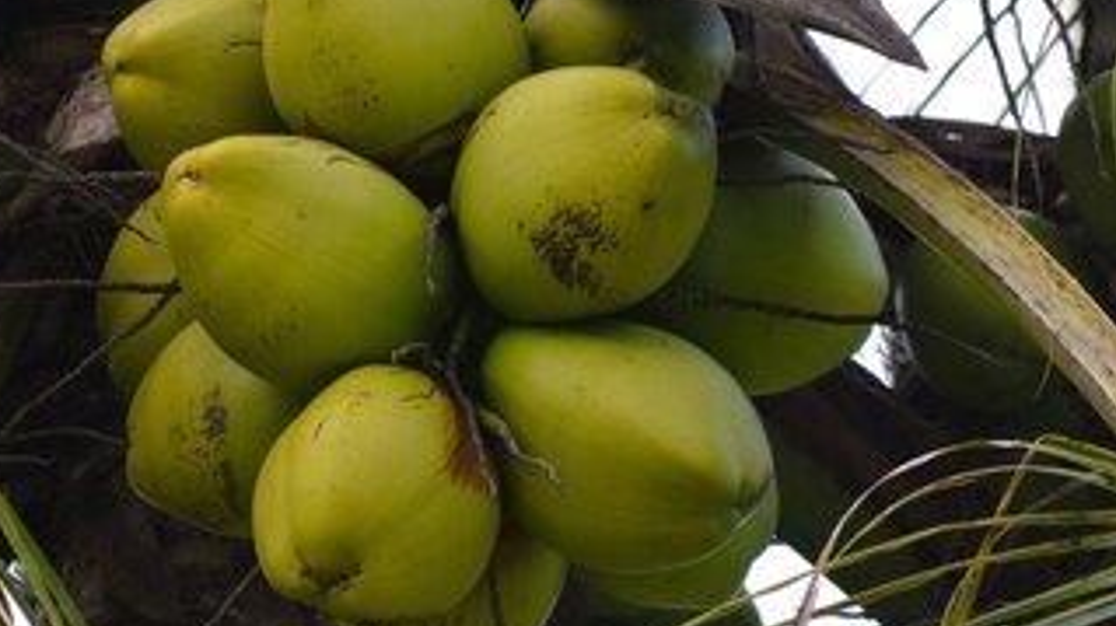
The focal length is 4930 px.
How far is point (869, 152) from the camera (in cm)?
390.4
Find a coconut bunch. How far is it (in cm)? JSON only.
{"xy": [456, 288], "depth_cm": 374.4}
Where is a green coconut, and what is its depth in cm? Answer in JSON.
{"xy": [306, 257], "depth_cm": 365.3}
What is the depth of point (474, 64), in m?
3.792
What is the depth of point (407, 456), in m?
3.579
